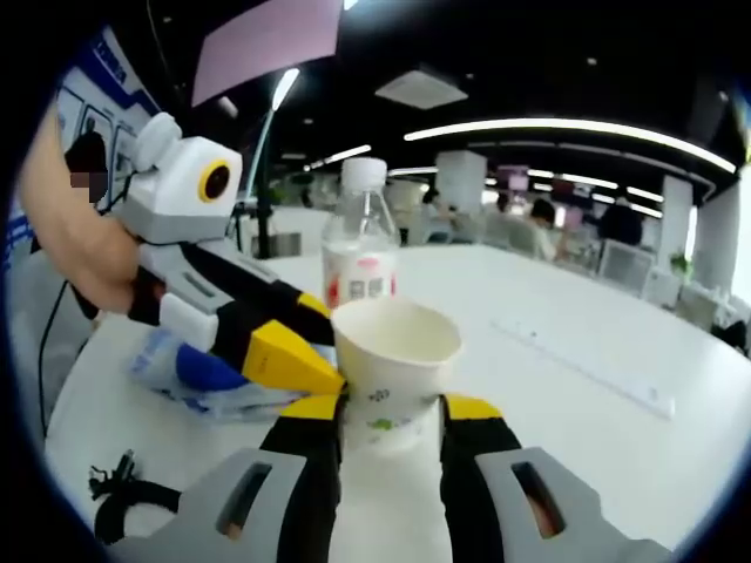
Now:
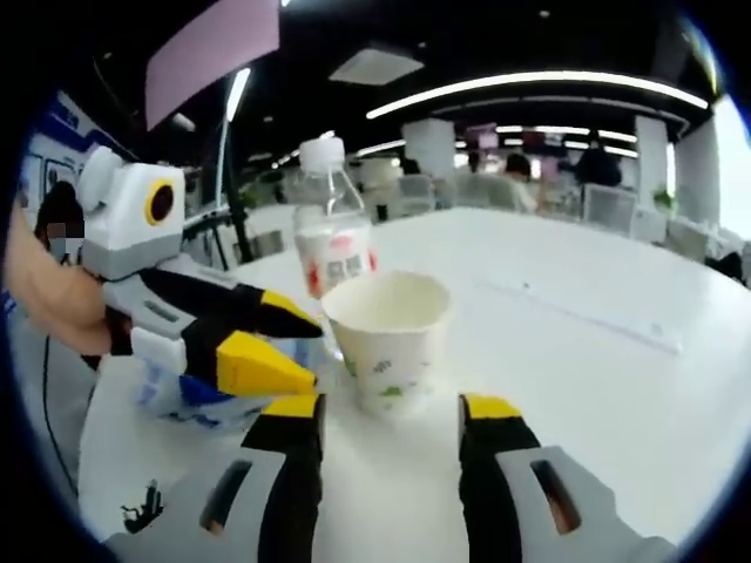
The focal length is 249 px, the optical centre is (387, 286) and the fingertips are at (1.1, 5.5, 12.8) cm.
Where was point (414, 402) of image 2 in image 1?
[404, 439]
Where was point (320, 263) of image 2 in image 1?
[344, 279]
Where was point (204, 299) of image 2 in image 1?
[240, 285]
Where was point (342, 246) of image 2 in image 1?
[367, 267]
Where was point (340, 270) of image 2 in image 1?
[362, 290]
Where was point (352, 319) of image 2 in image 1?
[361, 339]
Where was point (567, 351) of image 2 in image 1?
[562, 403]
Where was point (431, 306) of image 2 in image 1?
[441, 345]
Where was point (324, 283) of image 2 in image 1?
[343, 299]
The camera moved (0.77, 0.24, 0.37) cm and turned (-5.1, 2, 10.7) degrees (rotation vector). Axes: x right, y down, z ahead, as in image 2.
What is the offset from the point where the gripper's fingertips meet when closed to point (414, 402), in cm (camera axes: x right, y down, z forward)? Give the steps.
Same point in image 1: (404, 439)
Lens distortion: too large to triangulate
Estimated depth ≈ 14.4 cm
Right of the camera ≈ 1.7 cm
Down from the camera ≈ 7.3 cm
From the fingertips = (right, down, depth) - fingertips = (1.7, 7.3, 14.4) - (1.1, 5.5, 12.8) = (0.6, 1.8, 1.6) cm
Would the fingertips close on that exact spot? no
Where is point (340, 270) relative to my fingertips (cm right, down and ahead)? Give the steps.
Same point in image 1: (362, 290)
Lens distortion: small
Without the rotation = (362, 290) rotated by (5.1, -2, -10.7) degrees = (352, 273)
Shift in x = 352 - 340 = 12 px
Pixels from centre = 352 - 387 = -35 px
Depth = (focal length · move right - pixels from centre · move ahead) / shift = (249 · 0.77 - (-35) · 0.37) / 12 = (191.73 - (-12.95)) / 12 = 204.68 / 12 = 17.1 cm
Right of the camera = (x - centre x) · depth / focal length = (340 - 387) · 17.1 / 249 = -3.2 cm
Down from the camera = (y - centre y) · depth / focal length = (270 - 286) · 17.1 / 249 = -1.1 cm
From the fingertips = (right, down, depth) - fingertips = (-3.2, -1.1, 17.1) - (1.1, 5.5, 12.8) = (-4.3, -6.6, 4.3) cm
Would the fingertips close on that exact spot? no
